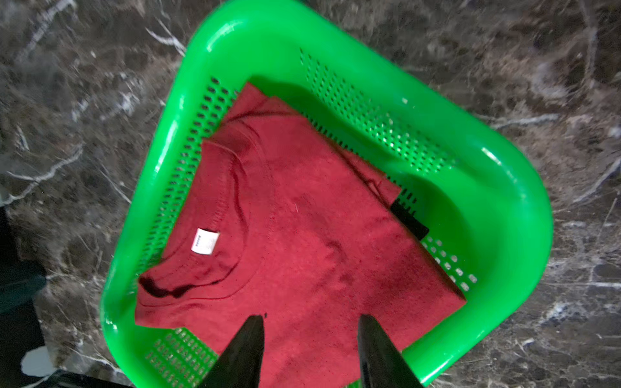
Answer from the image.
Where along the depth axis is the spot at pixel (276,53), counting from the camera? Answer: Around 6.6 inches.
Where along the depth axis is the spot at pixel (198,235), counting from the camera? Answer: Around 8.4 inches.
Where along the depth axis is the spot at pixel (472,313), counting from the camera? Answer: Around 5.4 inches.
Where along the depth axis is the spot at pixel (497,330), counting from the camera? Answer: Around 8.8 inches.
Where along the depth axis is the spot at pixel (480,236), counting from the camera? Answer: Around 5.9 inches.
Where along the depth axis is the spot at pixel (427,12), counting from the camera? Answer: Around 7.8 inches.
